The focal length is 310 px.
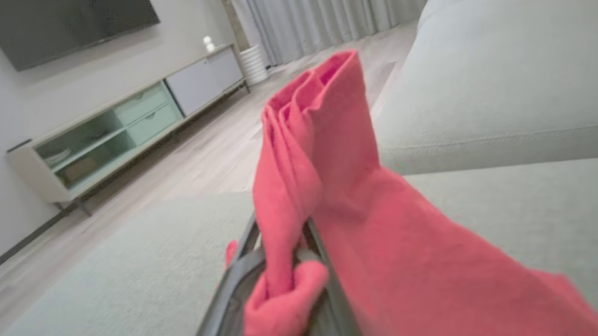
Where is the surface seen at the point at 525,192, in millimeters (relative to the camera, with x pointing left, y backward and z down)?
(-196, -276, 21)

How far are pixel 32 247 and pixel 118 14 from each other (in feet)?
5.66

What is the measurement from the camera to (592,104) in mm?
401

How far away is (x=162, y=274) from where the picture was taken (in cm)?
34.1

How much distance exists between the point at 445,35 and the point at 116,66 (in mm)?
2305

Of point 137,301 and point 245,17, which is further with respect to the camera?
point 245,17

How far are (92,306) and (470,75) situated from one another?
2.225 feet

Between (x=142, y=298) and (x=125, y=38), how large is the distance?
2.63m

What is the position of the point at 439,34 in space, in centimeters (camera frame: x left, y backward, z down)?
(-39.6, -91.6, -37.9)

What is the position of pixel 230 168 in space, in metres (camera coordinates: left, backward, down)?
(0.359, -1.597, 0.002)

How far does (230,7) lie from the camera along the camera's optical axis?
10.307ft

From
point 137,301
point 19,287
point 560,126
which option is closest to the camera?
point 137,301

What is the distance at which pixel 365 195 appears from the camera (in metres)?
0.13

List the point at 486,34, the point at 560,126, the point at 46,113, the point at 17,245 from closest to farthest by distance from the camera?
the point at 560,126
the point at 486,34
the point at 17,245
the point at 46,113

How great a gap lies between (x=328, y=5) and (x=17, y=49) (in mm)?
2863

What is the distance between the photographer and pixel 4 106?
164.6 cm

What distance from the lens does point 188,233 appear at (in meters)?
0.41

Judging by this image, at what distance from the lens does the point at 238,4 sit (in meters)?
3.60

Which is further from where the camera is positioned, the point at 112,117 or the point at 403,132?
the point at 112,117

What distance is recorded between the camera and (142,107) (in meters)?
2.08

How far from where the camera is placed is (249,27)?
3.67 m

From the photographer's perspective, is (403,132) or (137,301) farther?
(403,132)

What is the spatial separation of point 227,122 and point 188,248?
217.3 centimetres
